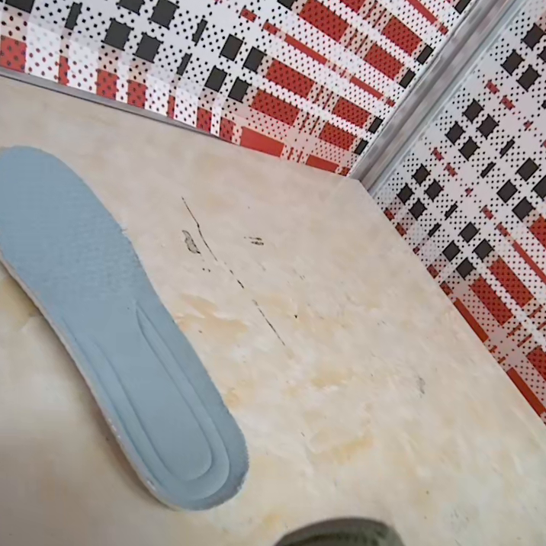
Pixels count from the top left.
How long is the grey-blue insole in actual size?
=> around 23.3 centimeters
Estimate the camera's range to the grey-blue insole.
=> around 29.2 centimeters
